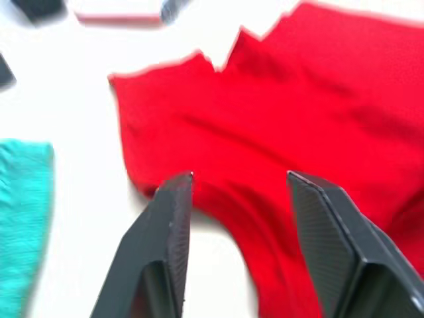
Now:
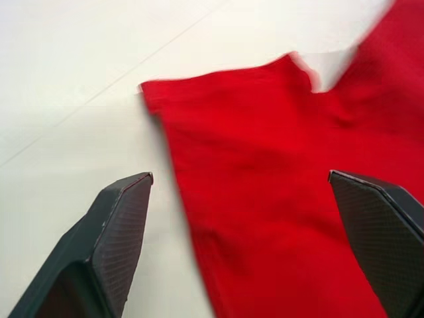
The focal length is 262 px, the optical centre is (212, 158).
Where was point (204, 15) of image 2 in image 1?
hidden
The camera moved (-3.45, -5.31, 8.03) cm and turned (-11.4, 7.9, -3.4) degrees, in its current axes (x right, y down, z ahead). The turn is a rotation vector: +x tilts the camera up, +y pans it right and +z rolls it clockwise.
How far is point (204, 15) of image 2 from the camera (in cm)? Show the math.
Match in image 1: hidden, so can't triangulate
Depth ≈ 23.1 cm
